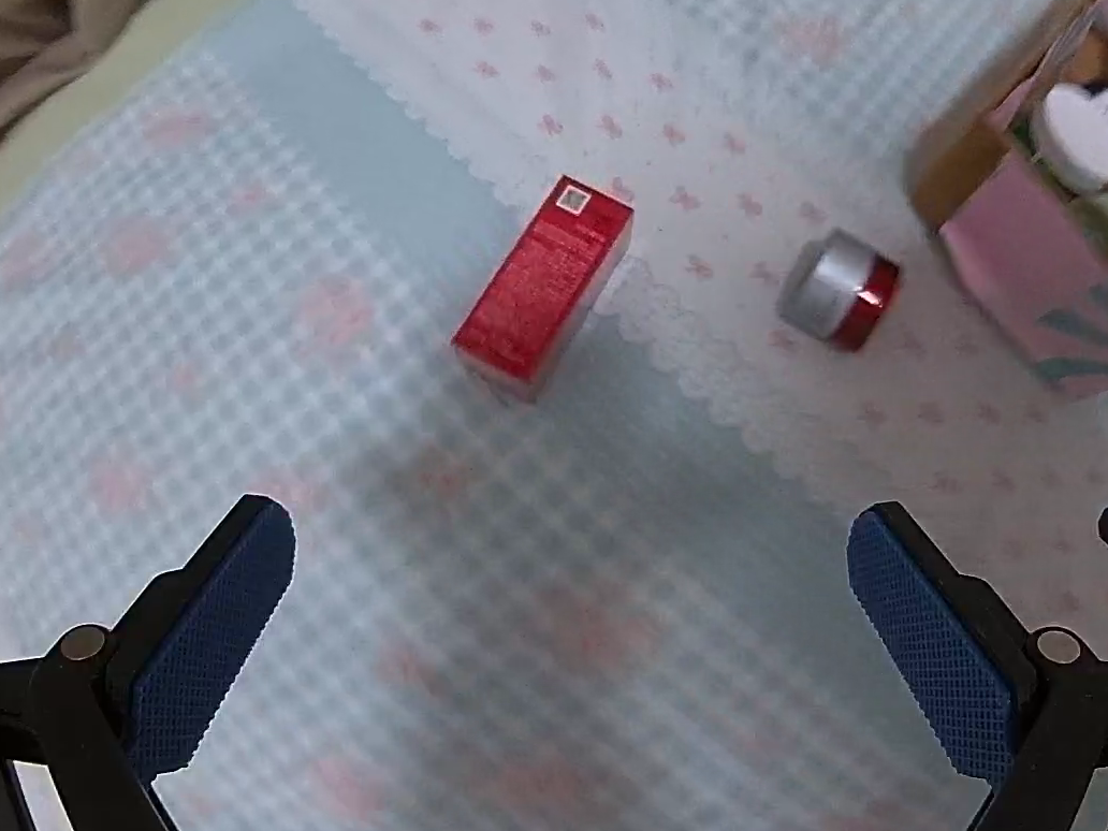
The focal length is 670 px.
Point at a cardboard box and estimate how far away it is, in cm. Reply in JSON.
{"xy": [1036, 262], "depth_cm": 28.7}
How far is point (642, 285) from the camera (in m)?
0.350
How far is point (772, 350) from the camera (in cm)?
33.7
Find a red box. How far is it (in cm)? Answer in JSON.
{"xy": [544, 289], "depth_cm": 30.9}
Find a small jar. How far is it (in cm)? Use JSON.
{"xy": [840, 289], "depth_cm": 30.3}
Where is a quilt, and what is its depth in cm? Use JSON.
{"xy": [574, 627], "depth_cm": 29.2}
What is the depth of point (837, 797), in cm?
25.3
